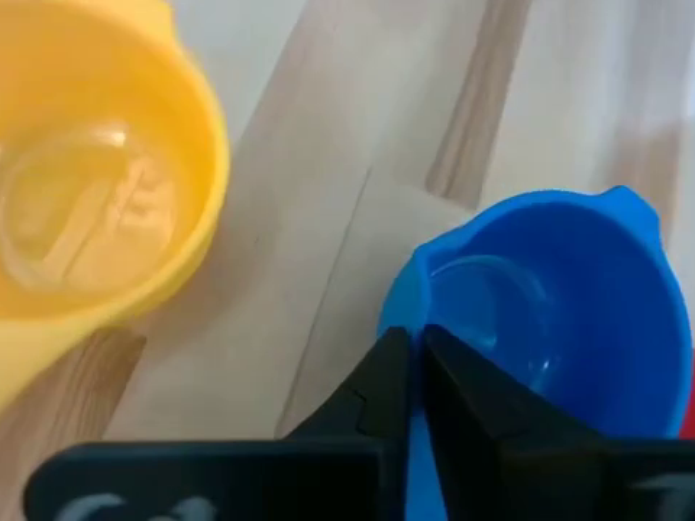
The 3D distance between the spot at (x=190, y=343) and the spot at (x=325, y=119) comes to 8.7 centimeters.
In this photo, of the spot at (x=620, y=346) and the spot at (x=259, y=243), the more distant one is the spot at (x=259, y=243).
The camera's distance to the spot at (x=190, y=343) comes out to 13.8 centimeters.
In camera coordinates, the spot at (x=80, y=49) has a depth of 11.5 centimeters.
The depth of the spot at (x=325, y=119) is 16.5 centimeters.
